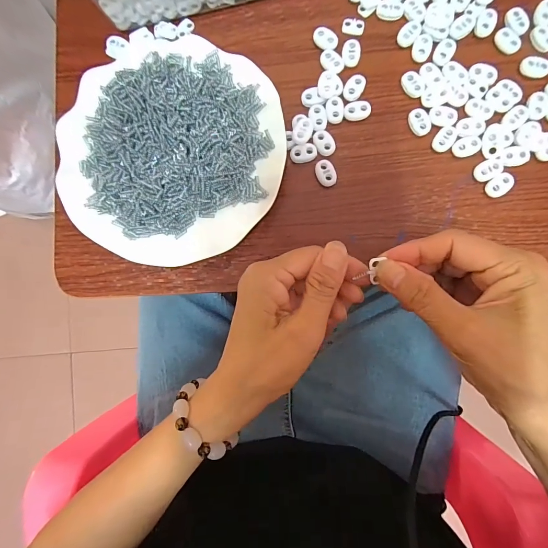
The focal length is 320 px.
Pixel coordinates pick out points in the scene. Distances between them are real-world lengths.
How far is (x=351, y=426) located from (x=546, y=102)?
1.179ft

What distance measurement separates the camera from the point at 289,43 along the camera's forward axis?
0.961ft

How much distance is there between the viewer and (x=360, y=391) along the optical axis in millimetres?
385

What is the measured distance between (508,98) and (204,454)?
1.151 feet

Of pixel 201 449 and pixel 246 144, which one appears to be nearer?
pixel 201 449

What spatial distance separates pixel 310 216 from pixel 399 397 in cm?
24.6

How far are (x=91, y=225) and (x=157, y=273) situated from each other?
64 millimetres

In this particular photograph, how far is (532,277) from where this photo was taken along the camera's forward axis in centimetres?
17.0

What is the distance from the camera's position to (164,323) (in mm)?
413

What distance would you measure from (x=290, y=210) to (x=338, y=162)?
0.058 meters

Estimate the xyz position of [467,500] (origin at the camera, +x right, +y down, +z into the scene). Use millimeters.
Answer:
(212, 248, 351)

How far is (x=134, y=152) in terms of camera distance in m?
0.270

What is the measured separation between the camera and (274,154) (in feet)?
0.853

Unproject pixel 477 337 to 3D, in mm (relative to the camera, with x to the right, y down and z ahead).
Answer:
(109, 34, 171)

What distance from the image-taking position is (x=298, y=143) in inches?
10.57

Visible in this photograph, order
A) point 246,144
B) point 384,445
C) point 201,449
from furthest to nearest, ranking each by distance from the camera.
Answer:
1. point 384,445
2. point 246,144
3. point 201,449

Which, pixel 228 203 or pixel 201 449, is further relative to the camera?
pixel 228 203

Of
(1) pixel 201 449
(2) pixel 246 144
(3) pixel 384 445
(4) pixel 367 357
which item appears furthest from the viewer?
(4) pixel 367 357

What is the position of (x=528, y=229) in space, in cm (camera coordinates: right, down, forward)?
(20.8, -3.6, 26.1)

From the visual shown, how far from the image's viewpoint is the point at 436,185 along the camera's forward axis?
0.270m

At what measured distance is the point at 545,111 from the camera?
259 millimetres

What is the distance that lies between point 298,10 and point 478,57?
0.534 feet

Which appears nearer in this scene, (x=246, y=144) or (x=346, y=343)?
(x=246, y=144)
